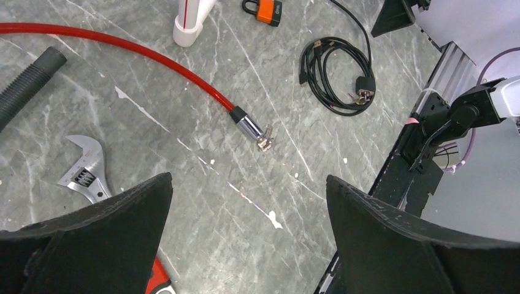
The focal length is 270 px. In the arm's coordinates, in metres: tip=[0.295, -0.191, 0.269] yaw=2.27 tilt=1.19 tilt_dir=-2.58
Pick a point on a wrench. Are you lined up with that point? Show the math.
Wrench: at (83, 179)
Where the gripper would land if it went straight down: (198, 205)
Offset right in the image ~ -0.146 m
Offset up in the image ~ 0.026 m
Image right, in the arm's axes = (cos(yaw), sin(yaw)) = (cos(2.27), sin(2.27)) = (-0.644, 0.765)
Image up, in the arm's axes = (-sin(yaw), cos(yaw)) = (-0.765, -0.644)
Move = offset right * image right + offset up * image up = -0.146 * (-0.644, 0.765) + 0.026 * (-0.765, -0.644) = (0.074, -0.128) m
Goal = tip + move = (0.295, -0.191) + (0.074, -0.128) = (0.369, -0.319) m
Distance to move = sqrt(0.074**2 + (-0.128)**2) = 0.148 m
Lined up (within 0.02 m)? 0.148 >= 0.02, so no
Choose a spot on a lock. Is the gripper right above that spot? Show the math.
Lock: at (268, 13)
Where the gripper would land if it went straight down: (198, 205)
Offset right in the image ~ 0.096 m
Offset up in the image ~ 0.340 m
Image right, in the arm's axes = (cos(yaw), sin(yaw)) = (cos(2.27), sin(2.27)) = (-0.644, 0.765)
Image up, in the arm's axes = (-sin(yaw), cos(yaw)) = (-0.765, -0.644)
Move = offset right * image right + offset up * image up = 0.096 * (-0.644, 0.765) + 0.340 * (-0.765, -0.644) = (-0.322, -0.146) m
Goal = tip + move = (0.295, -0.191) + (-0.322, -0.146) = (-0.027, -0.337) m
Distance to move = sqrt((-0.322)**2 + (-0.146)**2) = 0.354 m
Lined up (within 0.02 m)? 0.354 >= 0.02, so no
